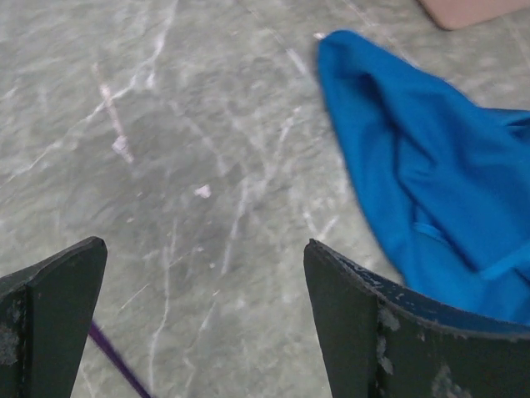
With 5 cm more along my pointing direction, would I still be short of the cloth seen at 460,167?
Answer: Yes.
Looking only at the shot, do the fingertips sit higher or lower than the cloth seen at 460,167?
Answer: Lower.
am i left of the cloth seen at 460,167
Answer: Yes.
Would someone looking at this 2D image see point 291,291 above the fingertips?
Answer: No.
